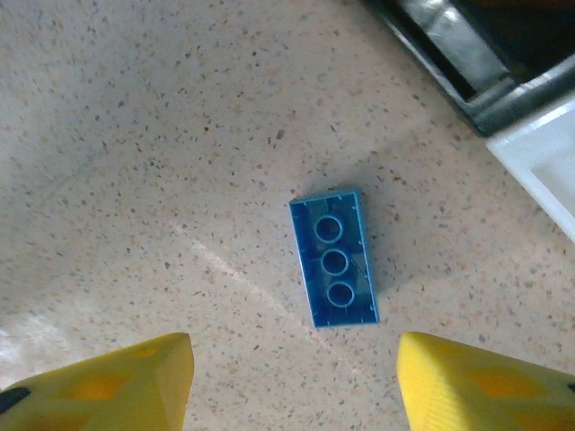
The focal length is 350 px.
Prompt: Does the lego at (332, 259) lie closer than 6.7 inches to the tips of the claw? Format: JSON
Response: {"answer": true}

